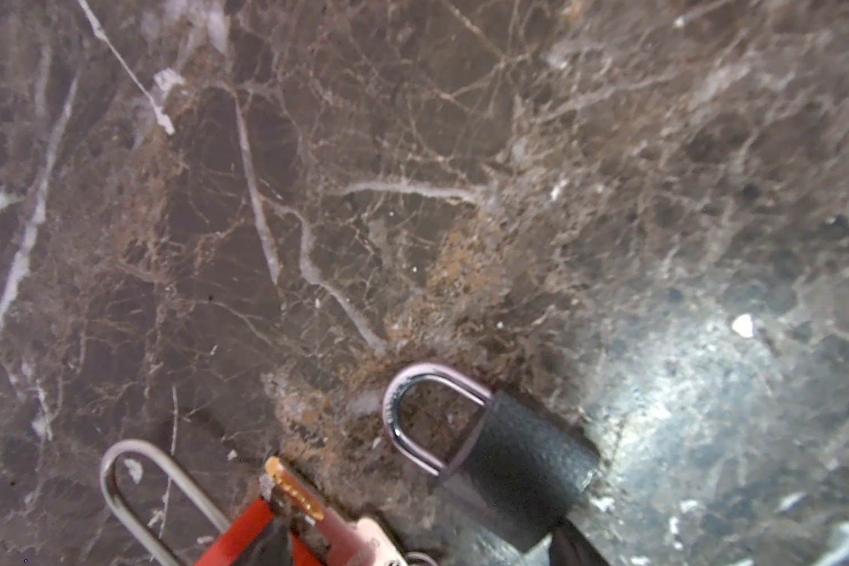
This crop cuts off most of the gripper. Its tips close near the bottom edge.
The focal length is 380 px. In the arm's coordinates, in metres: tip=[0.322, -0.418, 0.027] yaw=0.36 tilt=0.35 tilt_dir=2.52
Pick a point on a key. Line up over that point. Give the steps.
Key: at (358, 542)
Where the gripper would land: (423, 501)
Error right in the picture ≈ -0.020 m
Error up in the picture ≈ -0.014 m
Picture right, in the arm's axes = (cos(yaw), sin(yaw)) = (cos(0.36), sin(0.36)) = (0.936, 0.352)
Picture up, in the arm's axes = (-sin(yaw), cos(yaw)) = (-0.352, 0.936)
Move = error right × picture right + error up × picture up = -0.020 × (0.936, 0.352) + (-0.014) × (-0.352, 0.936) = (-0.014, -0.020) m
Target = tip + move = (0.322, -0.418) + (-0.014, -0.020) = (0.308, -0.438) m
Distance to move = √((-0.014)² + (-0.020)²) = 0.024 m
Lined up before the move (within 0.02 m)? 0.024 ≥ 0.02, so no
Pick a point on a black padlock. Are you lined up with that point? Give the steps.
Black padlock: at (521, 472)
Where the gripper would land: (423, 501)
Error right in the picture ≈ 0.025 m
Error up in the picture ≈ 0.018 m
Picture right, in the arm's axes = (cos(yaw), sin(yaw)) = (cos(0.36), sin(0.36)) = (0.936, 0.352)
Picture up, in the arm's axes = (-sin(yaw), cos(yaw)) = (-0.352, 0.936)
Move = error right × picture right + error up × picture up = 0.025 × (0.936, 0.352) + 0.018 × (-0.352, 0.936) = (0.017, 0.026) m
Target = tip + move = (0.322, -0.418) + (0.017, 0.026) = (0.339, -0.392) m
Distance to move = √(0.017² + 0.026²) = 0.031 m
Lined up (within 0.02 m)? 0.031 ≥ 0.02, so no
